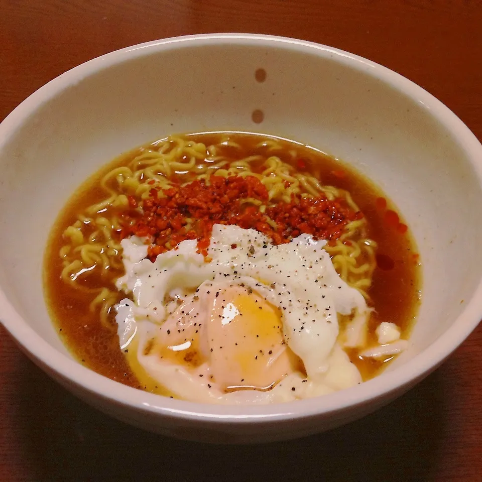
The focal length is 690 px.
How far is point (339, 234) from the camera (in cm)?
31.0
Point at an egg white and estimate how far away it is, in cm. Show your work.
Position in the image: (266, 276)
Edges: (118, 284), (365, 321)
Span in the image = √((365 − 118)² + (321 − 284)²) = 250 px
True span ≈ 10.1 cm
Depth = focal length × true span / span in the image = 690 × 10.1 / 250 = 27.9 cm
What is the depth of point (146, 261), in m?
0.286
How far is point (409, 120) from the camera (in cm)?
30.2
